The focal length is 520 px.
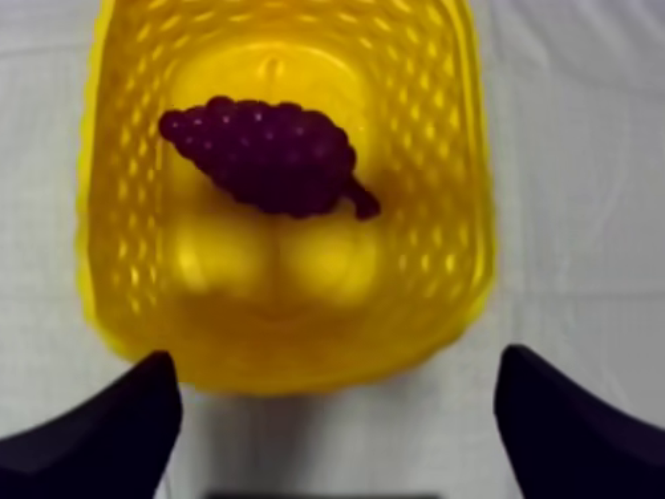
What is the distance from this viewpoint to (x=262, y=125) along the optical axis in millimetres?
270

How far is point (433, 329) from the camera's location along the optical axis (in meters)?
0.226

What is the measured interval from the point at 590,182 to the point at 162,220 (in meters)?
0.292

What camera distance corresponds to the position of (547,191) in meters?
0.336

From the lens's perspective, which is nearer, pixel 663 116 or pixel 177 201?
pixel 177 201

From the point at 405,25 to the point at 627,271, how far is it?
24.1 centimetres

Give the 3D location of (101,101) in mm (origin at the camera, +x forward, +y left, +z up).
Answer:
(197, 98, 63)

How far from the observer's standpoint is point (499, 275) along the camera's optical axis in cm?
32.8

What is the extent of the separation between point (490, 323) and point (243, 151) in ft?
0.620

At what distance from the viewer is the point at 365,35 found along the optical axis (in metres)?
0.291

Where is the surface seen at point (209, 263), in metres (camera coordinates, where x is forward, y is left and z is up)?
(0.301, 0.073, -0.008)

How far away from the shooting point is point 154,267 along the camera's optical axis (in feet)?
0.861

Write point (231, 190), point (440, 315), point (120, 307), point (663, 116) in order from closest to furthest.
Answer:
point (120, 307)
point (440, 315)
point (231, 190)
point (663, 116)

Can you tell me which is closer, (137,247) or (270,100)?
(137,247)

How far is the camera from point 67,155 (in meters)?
0.297

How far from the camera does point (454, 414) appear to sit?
31.8 centimetres

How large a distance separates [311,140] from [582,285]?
0.216 metres

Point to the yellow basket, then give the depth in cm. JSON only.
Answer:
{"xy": [461, 199], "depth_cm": 24.9}
